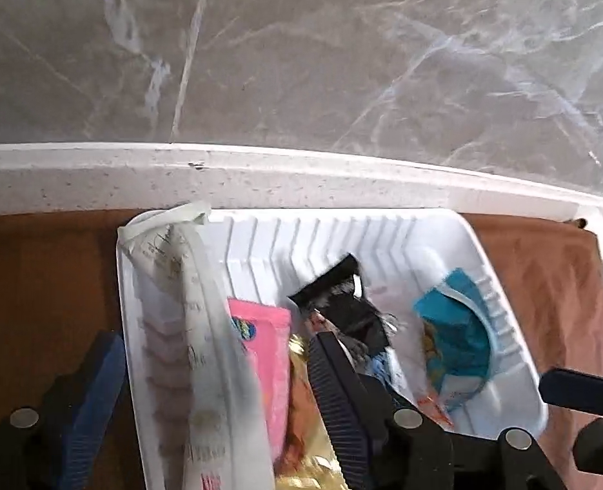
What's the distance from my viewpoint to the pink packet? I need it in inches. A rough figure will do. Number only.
8
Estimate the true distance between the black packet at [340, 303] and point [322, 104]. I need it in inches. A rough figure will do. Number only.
4
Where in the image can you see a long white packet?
[220, 425]
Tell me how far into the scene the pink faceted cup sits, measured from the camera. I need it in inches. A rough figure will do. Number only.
Not in view.
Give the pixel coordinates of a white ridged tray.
[356, 218]
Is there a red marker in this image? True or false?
False.
